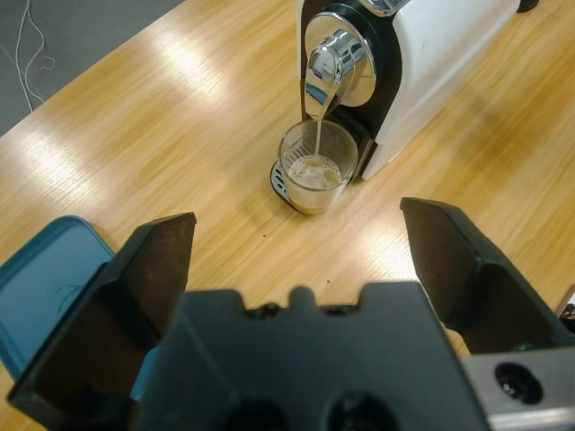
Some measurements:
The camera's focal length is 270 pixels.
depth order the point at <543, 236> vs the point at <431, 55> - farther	The point at <543, 236>.
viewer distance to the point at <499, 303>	7.2 centimeters.
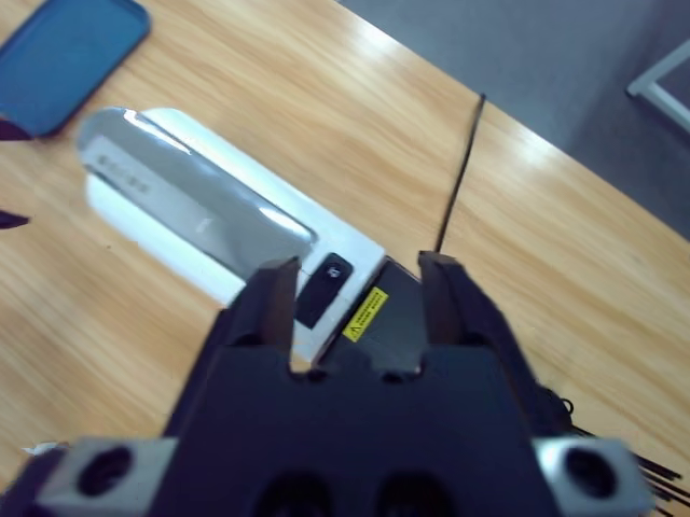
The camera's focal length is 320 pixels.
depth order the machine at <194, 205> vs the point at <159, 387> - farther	The point at <159, 387>.
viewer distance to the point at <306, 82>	44.4 centimeters.
